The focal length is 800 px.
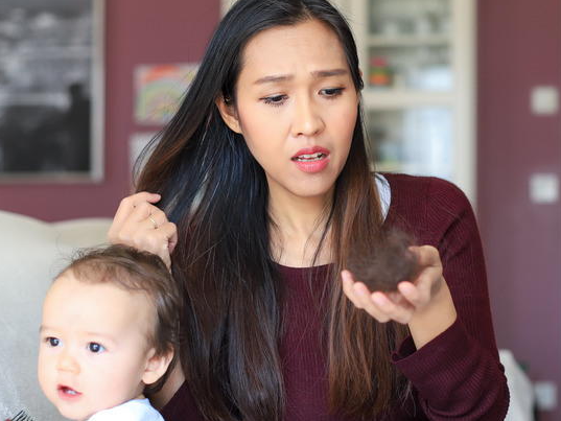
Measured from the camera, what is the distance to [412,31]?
3934 mm

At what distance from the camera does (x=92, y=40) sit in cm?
418

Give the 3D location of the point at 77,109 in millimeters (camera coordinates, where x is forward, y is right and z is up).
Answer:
(4206, -1047, 524)

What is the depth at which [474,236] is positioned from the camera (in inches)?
53.7

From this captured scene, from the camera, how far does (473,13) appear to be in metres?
3.74

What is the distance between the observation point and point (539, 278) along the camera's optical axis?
3.94m

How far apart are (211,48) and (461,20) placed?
2563 millimetres

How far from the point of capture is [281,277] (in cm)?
144

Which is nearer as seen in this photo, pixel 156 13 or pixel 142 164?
pixel 142 164

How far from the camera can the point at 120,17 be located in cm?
419

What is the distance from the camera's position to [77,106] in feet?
13.8

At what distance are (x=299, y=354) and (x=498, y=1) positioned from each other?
306 centimetres

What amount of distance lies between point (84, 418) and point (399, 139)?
3.04m

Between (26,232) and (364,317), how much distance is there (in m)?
0.73

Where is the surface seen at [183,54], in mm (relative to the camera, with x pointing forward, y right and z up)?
(4134, -496, 797)

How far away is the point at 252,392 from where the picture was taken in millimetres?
1360

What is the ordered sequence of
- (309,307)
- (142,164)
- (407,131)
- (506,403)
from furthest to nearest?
(407,131) > (142,164) > (309,307) > (506,403)

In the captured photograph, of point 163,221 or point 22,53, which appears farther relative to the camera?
point 22,53

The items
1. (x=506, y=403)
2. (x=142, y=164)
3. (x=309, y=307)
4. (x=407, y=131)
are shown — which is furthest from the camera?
(x=407, y=131)

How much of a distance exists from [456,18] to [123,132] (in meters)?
1.77

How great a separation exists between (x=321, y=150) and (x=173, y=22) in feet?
10.0

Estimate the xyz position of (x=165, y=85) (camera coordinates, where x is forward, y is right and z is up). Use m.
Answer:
(4.12, -0.58, 0.64)

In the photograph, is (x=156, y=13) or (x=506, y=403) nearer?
(x=506, y=403)
